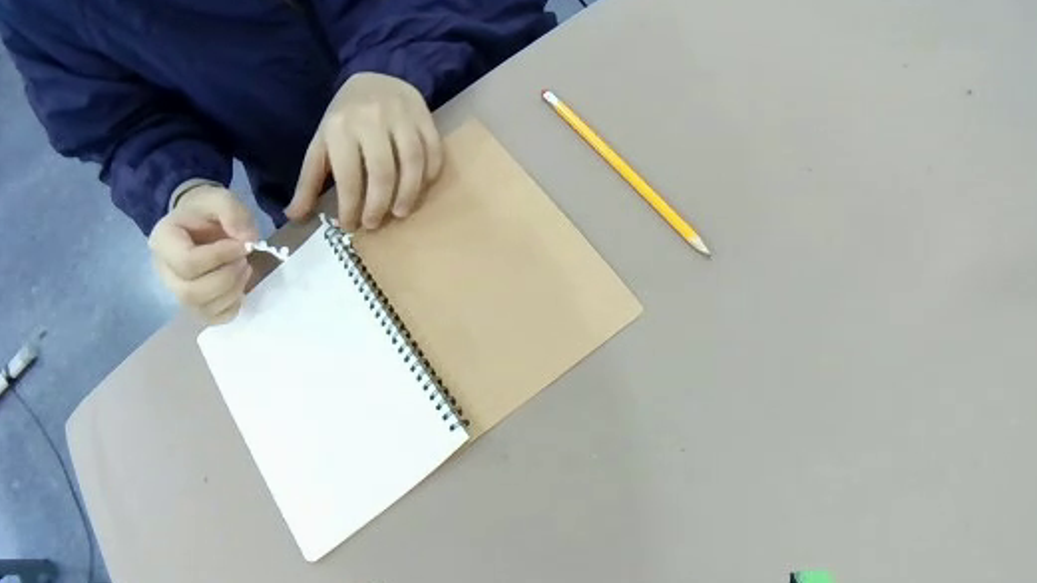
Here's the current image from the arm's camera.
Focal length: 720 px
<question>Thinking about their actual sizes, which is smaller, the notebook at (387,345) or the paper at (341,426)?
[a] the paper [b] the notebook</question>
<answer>[a]</answer>
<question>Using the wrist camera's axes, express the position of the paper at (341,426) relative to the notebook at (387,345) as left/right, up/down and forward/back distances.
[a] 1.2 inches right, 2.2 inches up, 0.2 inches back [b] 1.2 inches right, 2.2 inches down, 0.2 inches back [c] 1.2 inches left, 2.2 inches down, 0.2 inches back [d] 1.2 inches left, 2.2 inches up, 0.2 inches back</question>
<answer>[c]</answer>
